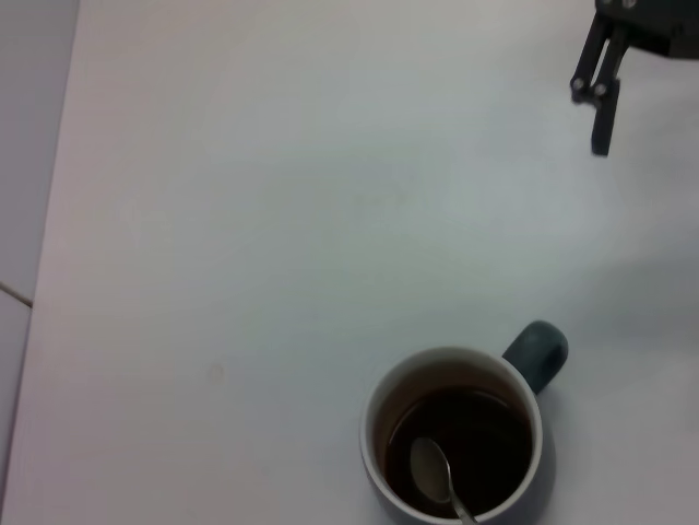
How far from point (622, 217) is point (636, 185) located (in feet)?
0.079

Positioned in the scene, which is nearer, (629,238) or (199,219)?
(629,238)

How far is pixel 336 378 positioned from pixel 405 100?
21.5 cm

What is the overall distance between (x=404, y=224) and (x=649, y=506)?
0.704 feet

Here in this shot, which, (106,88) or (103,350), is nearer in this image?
(103,350)

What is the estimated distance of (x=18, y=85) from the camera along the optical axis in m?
0.512

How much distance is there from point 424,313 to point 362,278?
1.91 inches

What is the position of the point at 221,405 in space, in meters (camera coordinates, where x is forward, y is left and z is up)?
(0.418, 0.076, -0.088)

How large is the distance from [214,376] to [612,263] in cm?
25.4

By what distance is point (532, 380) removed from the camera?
0.319 meters

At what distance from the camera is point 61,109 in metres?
0.571

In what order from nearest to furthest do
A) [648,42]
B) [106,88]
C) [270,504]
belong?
1. [648,42]
2. [270,504]
3. [106,88]

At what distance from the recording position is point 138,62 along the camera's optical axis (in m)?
0.581

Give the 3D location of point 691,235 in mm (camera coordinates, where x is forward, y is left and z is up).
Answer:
(393, -205, 17)

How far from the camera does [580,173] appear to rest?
42.9 cm

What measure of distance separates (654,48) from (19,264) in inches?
16.63

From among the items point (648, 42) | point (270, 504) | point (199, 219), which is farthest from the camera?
point (199, 219)

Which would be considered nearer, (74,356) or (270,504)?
(270,504)

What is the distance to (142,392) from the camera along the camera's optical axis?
1.428 feet

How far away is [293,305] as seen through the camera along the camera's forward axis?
17.20 inches

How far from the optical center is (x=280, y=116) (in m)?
0.514

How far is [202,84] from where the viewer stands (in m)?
0.550

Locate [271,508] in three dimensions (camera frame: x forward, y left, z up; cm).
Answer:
(38.2, 4.0, -13.8)
